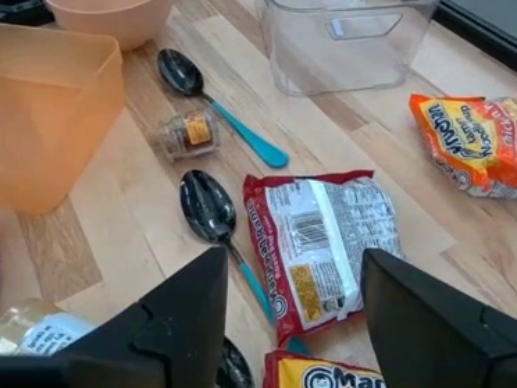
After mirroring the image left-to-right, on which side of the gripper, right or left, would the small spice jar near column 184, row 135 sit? right
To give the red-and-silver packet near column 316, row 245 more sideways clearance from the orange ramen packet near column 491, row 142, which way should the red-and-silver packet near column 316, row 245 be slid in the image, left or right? left
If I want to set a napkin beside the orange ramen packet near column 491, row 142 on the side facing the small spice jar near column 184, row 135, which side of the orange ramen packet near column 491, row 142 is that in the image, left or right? left
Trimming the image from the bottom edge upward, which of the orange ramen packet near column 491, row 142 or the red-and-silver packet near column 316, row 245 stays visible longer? the orange ramen packet
